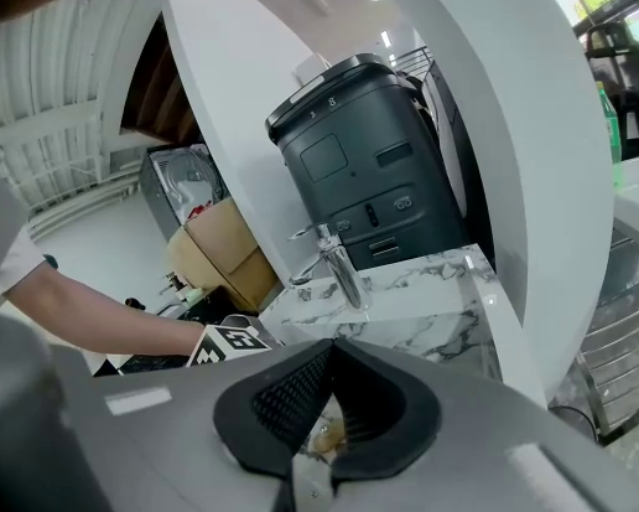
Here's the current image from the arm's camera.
[INFO] depth reading for the surface at [219, 154]: 69.8 centimetres.
[INFO] the surface at [196, 180] to the surface at [219, 154] dist: 96.2 centimetres.
[INFO] further back: the surface at [363, 210] or the surface at [196, 180]: The surface at [196, 180].
